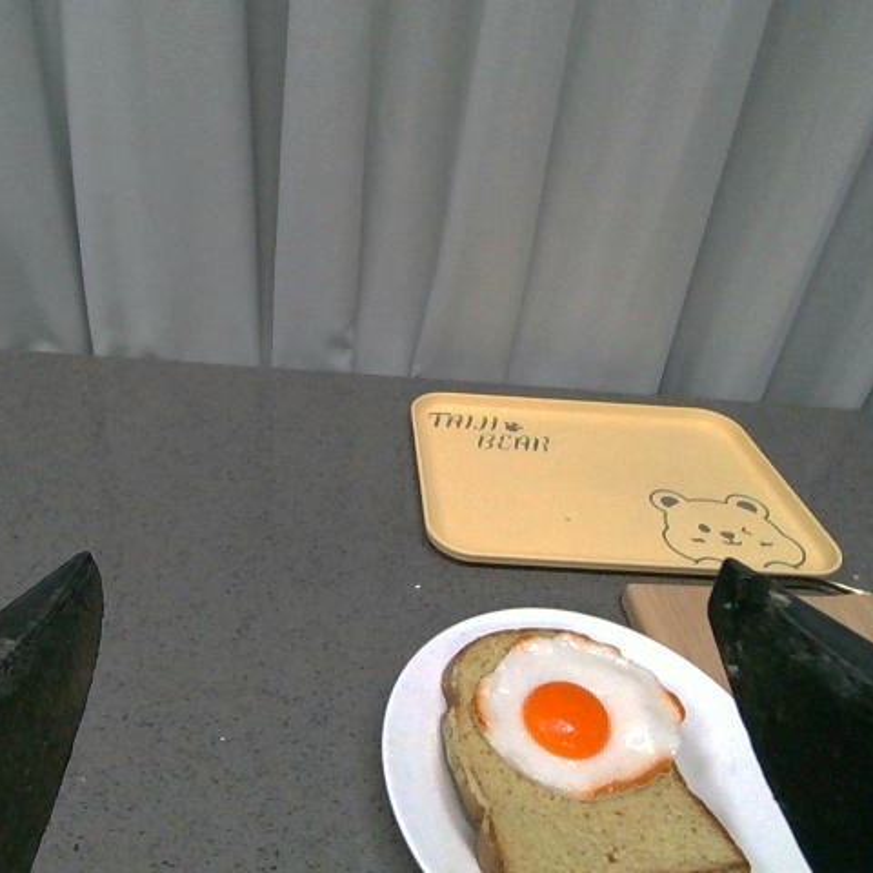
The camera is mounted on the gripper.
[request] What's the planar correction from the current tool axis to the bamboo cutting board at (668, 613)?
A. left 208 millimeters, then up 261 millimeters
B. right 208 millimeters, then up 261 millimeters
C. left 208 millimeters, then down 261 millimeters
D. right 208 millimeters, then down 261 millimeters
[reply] D. right 208 millimeters, then down 261 millimeters
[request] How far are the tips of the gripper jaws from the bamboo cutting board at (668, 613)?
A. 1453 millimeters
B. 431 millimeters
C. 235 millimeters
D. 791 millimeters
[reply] B. 431 millimeters
